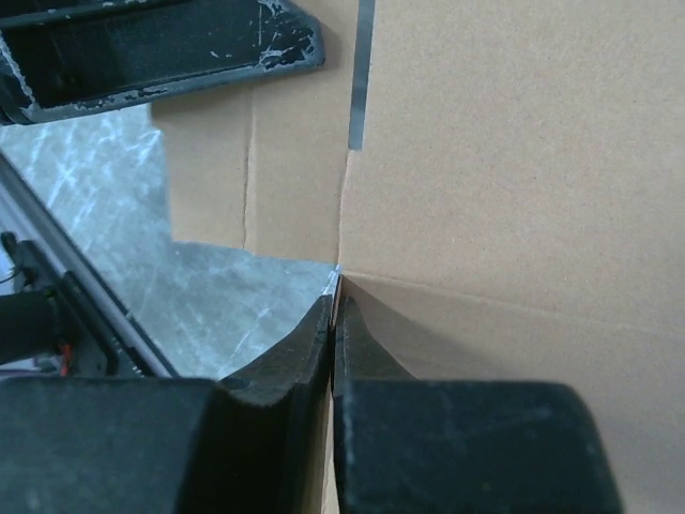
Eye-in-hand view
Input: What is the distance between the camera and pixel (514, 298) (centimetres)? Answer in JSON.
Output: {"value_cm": 12.4}
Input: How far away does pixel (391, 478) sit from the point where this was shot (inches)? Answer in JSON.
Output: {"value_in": 1.2}
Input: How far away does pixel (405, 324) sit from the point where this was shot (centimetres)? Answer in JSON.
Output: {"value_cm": 14.1}
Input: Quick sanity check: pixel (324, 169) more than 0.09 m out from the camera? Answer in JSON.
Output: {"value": true}
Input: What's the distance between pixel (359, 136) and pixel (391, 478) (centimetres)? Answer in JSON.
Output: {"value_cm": 11.1}
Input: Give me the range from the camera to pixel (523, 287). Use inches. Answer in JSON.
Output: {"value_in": 4.8}
